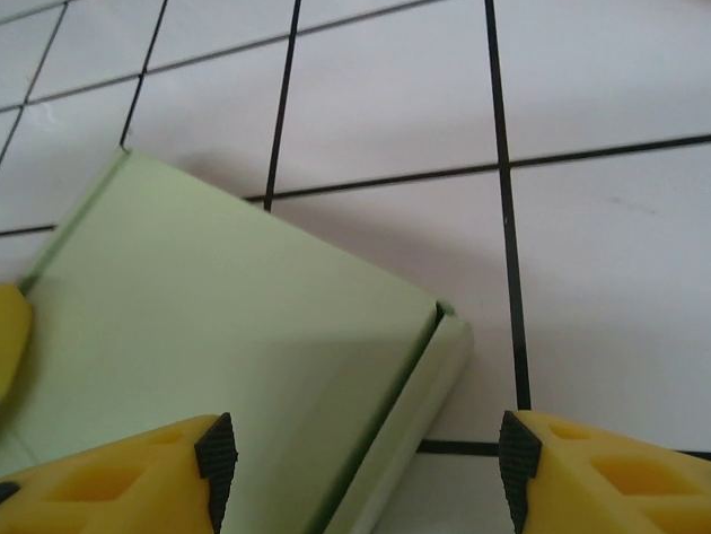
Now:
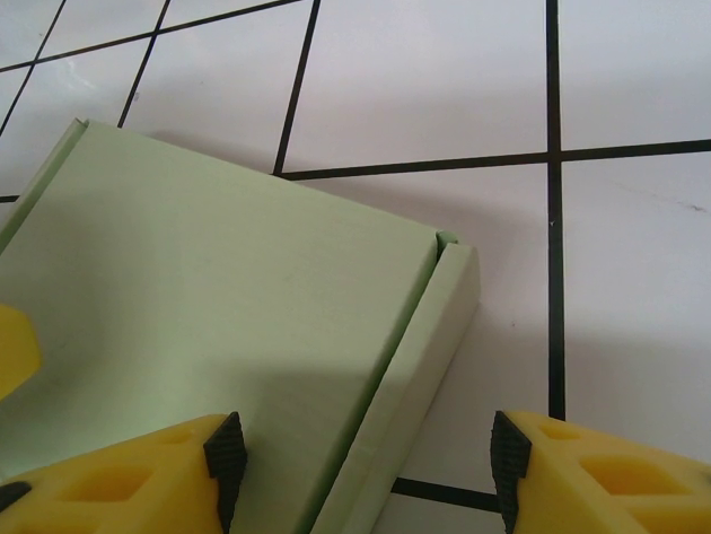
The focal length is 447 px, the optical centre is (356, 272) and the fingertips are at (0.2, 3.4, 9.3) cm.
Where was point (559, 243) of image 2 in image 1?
[513, 238]
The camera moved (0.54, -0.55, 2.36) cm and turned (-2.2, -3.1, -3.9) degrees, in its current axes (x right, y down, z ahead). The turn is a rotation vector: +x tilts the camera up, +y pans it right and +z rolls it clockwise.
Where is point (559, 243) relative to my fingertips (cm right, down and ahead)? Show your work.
In image 1: (513, 238)
Lens distortion: small
With the camera's turn undone = (513, 238) rotated by (2.2, 3.1, 3.9) degrees = (544, 232)
Parallax in x = 544 - 559 = -15 px
Pixels from centre = 544 - 356 = 188 px
Depth = (focal length * move right - pixels from centre * move ahead) / parallax = (447 * 0.54 - 188 * 2.36) / (-15) = (241.38 - 443.68) / (-15) = -202.3 / (-15) = 13.5 cm
Right of the camera = (x - centre x) * depth / focal length = (559 - 356) * 13.5 / 447 = 6.1 cm
Down from the camera = (y - centre y) * depth / focal length = (243 - 272) * 13.5 / 447 = -0.9 cm
From the fingertips = (right, down, depth) - fingertips = (6.1, -0.9, 13.5) - (0.2, 3.4, 9.3) = (5.9, -4.3, 4.2) cm
If I closed now, would that point be between the fingertips? no
